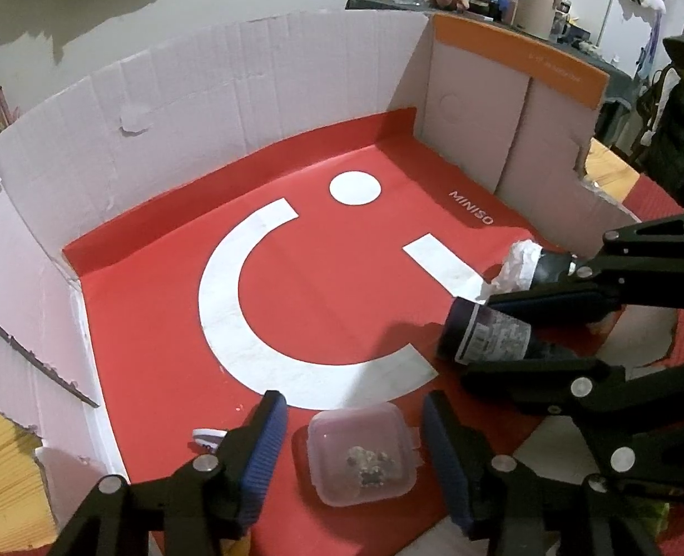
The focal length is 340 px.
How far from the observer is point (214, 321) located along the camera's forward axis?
0.15 m

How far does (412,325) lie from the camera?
151mm

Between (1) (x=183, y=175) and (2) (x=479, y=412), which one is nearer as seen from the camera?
(2) (x=479, y=412)

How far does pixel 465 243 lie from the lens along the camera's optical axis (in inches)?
7.25

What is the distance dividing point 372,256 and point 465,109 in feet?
0.43

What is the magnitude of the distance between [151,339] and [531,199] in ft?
0.77

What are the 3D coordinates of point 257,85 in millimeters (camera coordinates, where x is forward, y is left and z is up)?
(167, 48, 109)

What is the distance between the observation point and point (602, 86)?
0.12 m

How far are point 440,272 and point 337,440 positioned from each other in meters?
0.10

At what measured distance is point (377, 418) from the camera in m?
0.11

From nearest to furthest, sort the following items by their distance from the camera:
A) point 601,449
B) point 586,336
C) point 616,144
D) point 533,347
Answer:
point 601,449 < point 533,347 < point 586,336 < point 616,144

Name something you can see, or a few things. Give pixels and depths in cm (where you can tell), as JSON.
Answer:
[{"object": "small clear lidded container", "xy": [360, 455]}, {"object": "red Miniso sheet", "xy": [331, 282], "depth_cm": 16.7}]

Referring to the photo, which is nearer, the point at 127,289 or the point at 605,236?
the point at 605,236

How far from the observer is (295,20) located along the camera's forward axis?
151 millimetres

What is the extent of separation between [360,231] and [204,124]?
0.11m

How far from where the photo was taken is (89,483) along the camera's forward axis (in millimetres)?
82

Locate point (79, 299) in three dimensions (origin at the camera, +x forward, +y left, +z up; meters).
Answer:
(0.155, 0.152, -0.008)

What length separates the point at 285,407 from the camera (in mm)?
118
